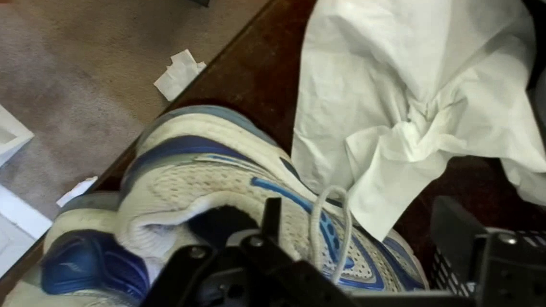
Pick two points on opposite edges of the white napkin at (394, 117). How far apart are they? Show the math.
Physical size ≈ 13.7 cm
Opposite edges: (296, 117), (533, 117)
Size in the image = 533 − 296 = 237 px
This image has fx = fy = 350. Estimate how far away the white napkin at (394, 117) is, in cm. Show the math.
Distance = focal length × physical size / size in the image = 350 × 13.7 / 237 = 20.2 cm
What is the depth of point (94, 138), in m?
1.122
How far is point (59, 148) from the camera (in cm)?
113.7
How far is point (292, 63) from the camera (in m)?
0.230
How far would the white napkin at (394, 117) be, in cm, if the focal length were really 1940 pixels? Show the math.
Distance = focal length × physical size / size in the image = 1940 × 13.7 / 237 = 112.1 cm
